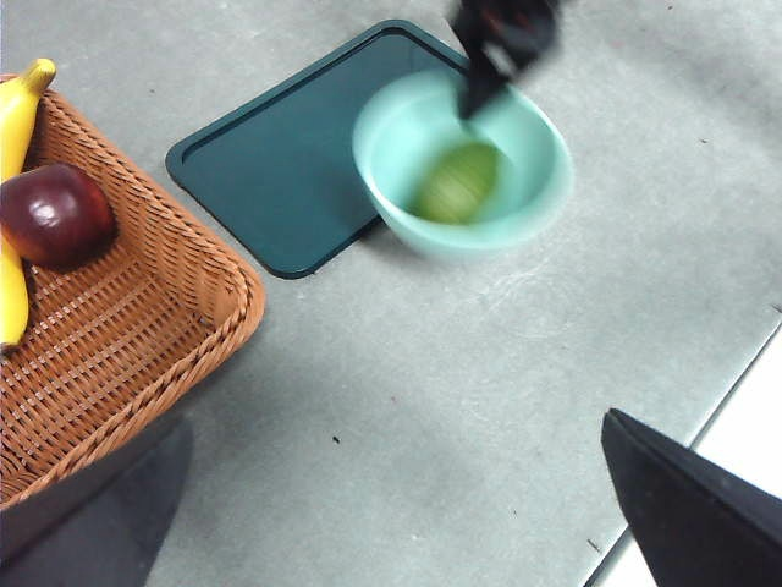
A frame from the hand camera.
To aim at the banana at (20, 94), where should the TCP go, across and up or down, in centimeters? A rough figure will do. Positive means right and up.
Answer: (-25, 7)
The apple at (58, 225) is on the left or the right of the end effector?
Answer: left
how far do the fingers have to go forward to get to the banana at (20, 94)
Measure in centimeters. A rough figure will do.
Answer: 29
How far across, left or right, is the wicker basket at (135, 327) from the jaws, in centimeters? A rough figure will do. Count right as positive.
Answer: -17
Give me the fingertip distance to the bowl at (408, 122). Measure in centimeters. A rough figure will do.
Answer: 28
